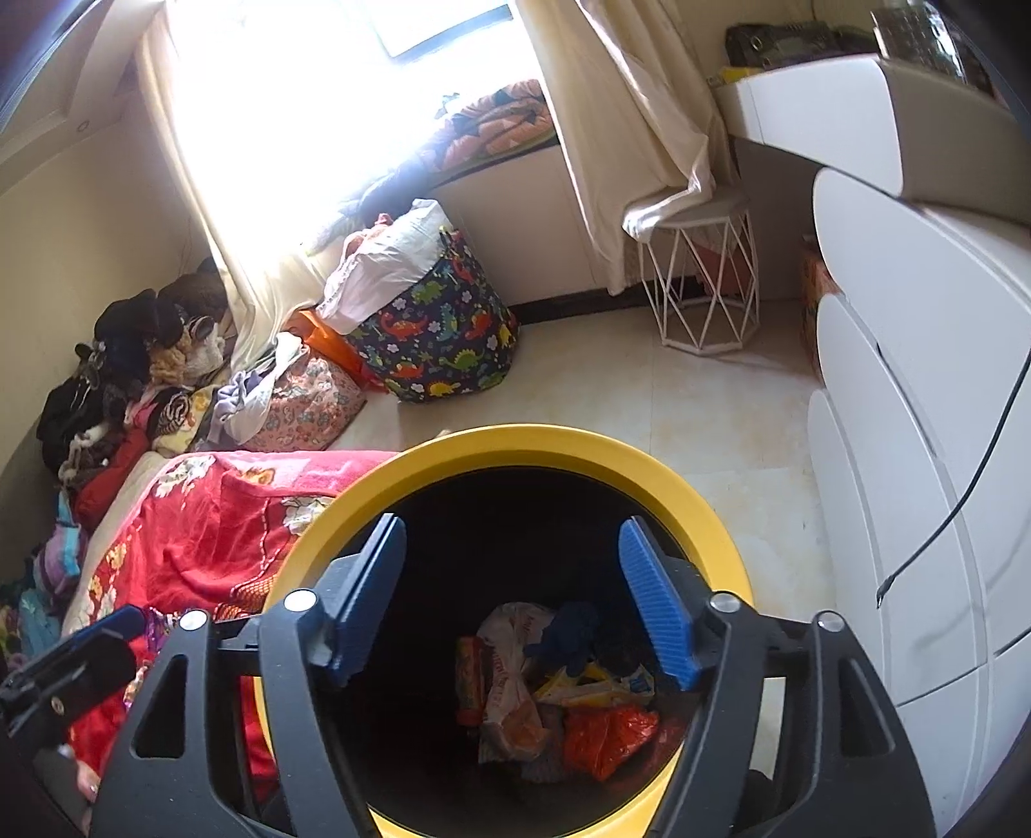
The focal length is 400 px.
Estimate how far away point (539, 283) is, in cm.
137.9
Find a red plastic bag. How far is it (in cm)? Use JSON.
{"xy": [606, 737], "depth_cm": 19.9}
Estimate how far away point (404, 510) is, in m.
0.260
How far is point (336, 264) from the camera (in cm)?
153.8
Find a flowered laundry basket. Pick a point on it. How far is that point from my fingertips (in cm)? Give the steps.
Where the fingertips would meet: pixel (516, 532), depth ≈ 12.9 cm
Flowered laundry basket: pixel (445, 336), depth ≈ 115.0 cm
Ahead = object depth - fingertip depth = 115.0 - 12.9 = 102.1 cm
Right of the fingertips ≈ -20.2 cm
Down from the fingertips ≈ -29.7 cm
Distance = √(ahead² + right² + down²) = √(102.1² + (-20.2)² + (-29.7)²) = 108.2 cm
